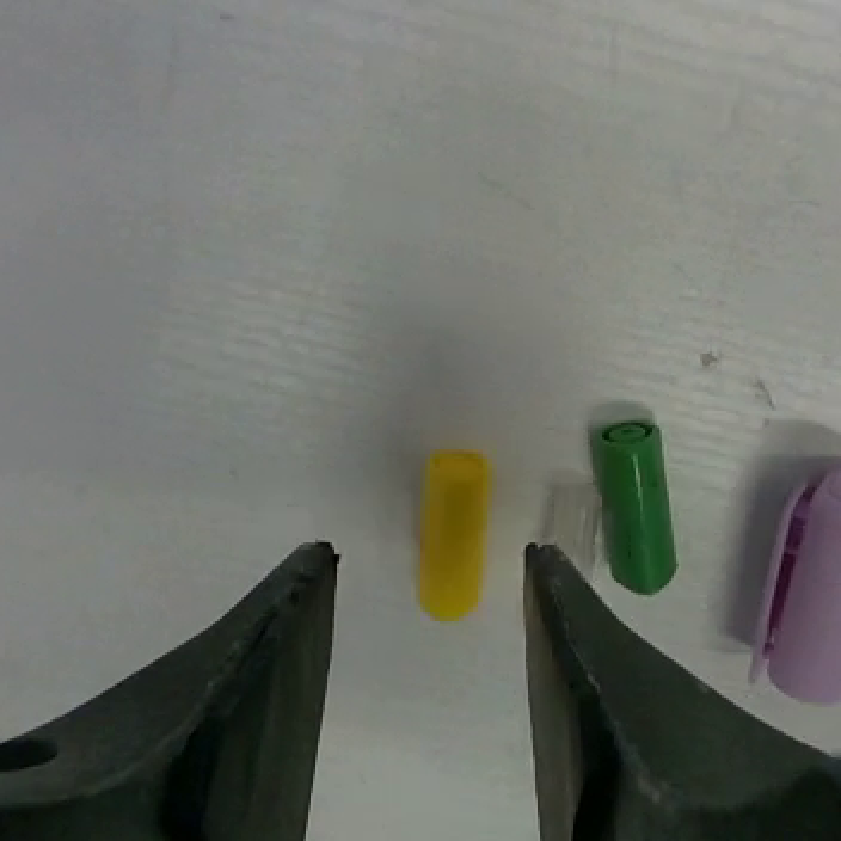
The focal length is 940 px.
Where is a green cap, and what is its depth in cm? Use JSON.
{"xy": [624, 450], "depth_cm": 16.4}
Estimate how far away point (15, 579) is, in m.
0.18
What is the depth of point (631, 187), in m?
0.16
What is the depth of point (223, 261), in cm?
16.2
